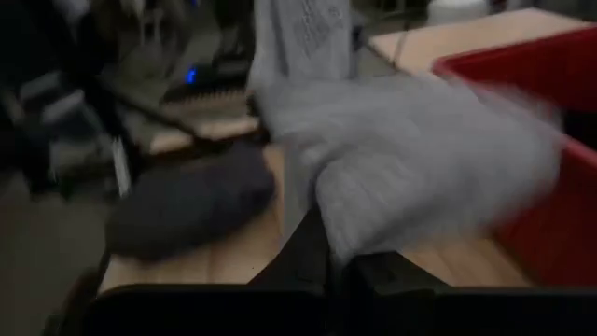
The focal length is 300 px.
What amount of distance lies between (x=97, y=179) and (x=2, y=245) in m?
1.66

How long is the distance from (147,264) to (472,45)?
1222mm

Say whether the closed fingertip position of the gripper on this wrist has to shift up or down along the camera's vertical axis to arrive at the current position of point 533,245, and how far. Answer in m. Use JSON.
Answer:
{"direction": "down", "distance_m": 0.090}

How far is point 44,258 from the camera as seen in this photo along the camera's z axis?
168.7cm

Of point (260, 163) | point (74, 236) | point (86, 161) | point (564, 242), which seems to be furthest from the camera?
point (74, 236)

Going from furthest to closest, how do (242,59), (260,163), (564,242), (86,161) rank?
(242,59) > (86,161) > (260,163) > (564,242)

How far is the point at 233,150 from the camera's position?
0.75 metres

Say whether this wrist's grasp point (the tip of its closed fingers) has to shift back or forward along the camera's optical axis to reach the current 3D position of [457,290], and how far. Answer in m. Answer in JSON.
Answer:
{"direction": "back", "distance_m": 0.074}

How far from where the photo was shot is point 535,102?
24.07 inches

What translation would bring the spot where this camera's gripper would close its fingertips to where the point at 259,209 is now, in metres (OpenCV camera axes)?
(-0.091, 0.060, 0.489)

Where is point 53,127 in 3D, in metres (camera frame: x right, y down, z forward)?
(-1.410, -0.241, 1.710)

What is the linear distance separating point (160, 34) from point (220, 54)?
2.66 m

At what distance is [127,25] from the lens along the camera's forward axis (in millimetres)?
3218

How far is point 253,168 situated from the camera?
65.7 centimetres

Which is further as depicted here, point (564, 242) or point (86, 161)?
point (86, 161)

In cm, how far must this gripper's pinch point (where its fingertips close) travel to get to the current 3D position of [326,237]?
2.7

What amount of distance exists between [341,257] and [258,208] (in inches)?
20.60

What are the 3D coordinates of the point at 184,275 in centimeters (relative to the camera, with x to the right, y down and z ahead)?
(-20.8, 19.0, 53.9)

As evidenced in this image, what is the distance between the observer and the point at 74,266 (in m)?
1.61

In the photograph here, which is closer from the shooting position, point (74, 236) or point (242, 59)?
point (242, 59)

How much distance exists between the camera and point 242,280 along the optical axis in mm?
516

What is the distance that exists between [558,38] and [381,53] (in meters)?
0.68

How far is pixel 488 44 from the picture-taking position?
107.2 cm

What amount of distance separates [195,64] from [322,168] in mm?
1202

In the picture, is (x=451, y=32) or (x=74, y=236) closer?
(x=451, y=32)

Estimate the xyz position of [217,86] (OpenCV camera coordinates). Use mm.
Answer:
(-313, -315, 1143)

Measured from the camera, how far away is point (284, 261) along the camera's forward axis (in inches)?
2.67
